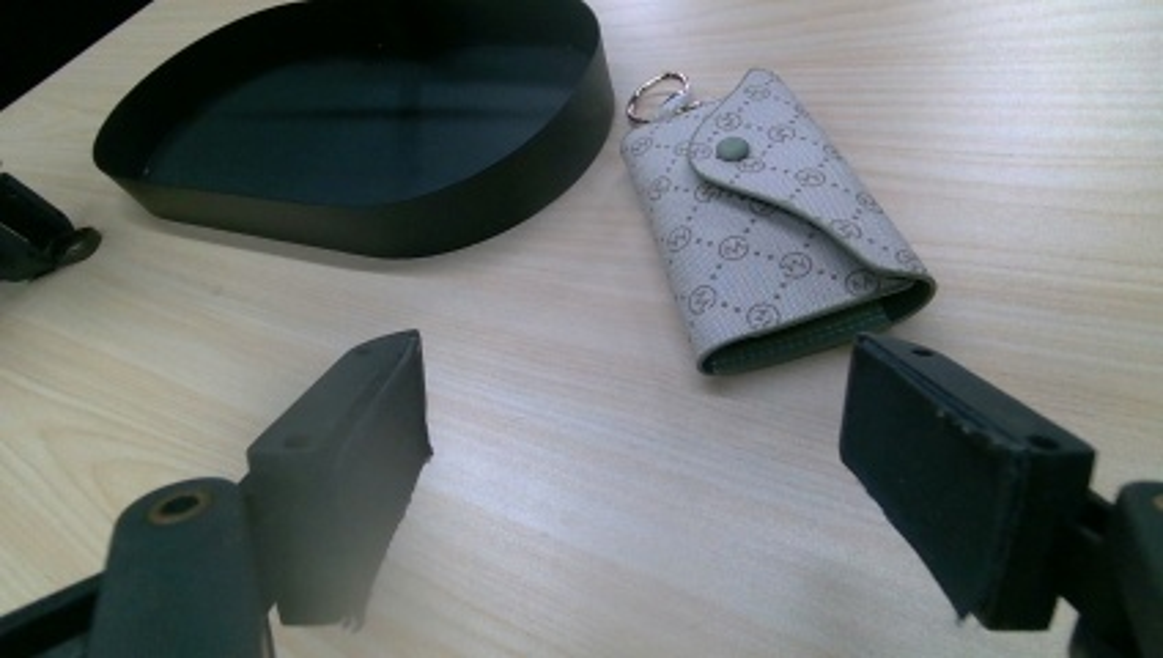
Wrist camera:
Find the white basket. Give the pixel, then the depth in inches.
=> I don't see any white basket in this image.
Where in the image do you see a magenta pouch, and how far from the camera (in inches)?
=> No magenta pouch in view, so I can't say.
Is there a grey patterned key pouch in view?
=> Yes
